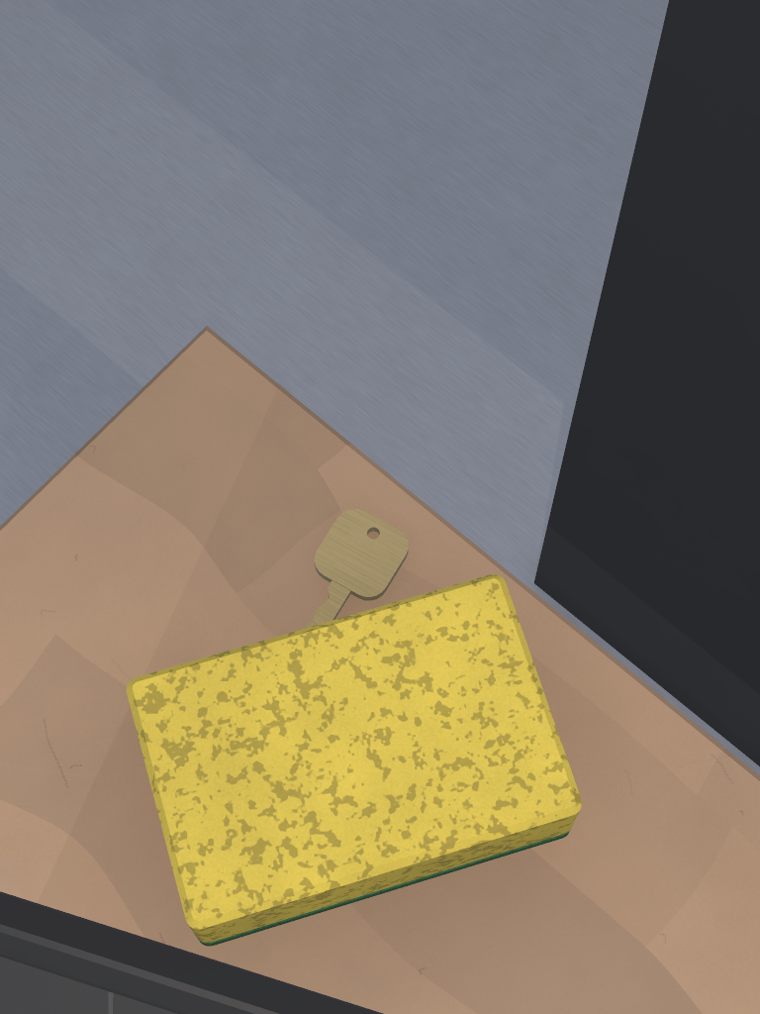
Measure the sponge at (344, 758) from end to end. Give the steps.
Physical span ≈ 11.4 cm
Opposite edges: (159, 816), (546, 697)
Span in the image = sqrt((546 - 159)^2 + (816 - 697)^2) = 405 px
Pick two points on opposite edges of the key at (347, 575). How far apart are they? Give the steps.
Physical span ≈ 2.4 cm
Opposite edges: (314, 555), (380, 596)
Span in the image = sqrt((380 - 314)^2 + (596 - 555)^2) = 78 px
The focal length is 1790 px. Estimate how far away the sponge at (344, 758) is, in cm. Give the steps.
Depth = focal length * physical span / span in the image = 1790 * 11.4 / 405 = 50.4 cm
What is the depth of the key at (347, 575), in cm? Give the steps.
Depth = focal length * physical span / span in the image = 1790 * 2.4 / 78 = 55.1 cm
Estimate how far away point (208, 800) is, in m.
0.499
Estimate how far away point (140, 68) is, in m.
1.713
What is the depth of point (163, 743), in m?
0.506
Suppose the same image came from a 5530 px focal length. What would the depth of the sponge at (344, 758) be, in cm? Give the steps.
Depth = focal length * physical span / span in the image = 5530 * 11.4 / 405 = 155.7 cm
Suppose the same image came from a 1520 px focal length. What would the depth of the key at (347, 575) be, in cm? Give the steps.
Depth = focal length * physical span / span in the image = 1520 * 2.4 / 78 = 46.8 cm
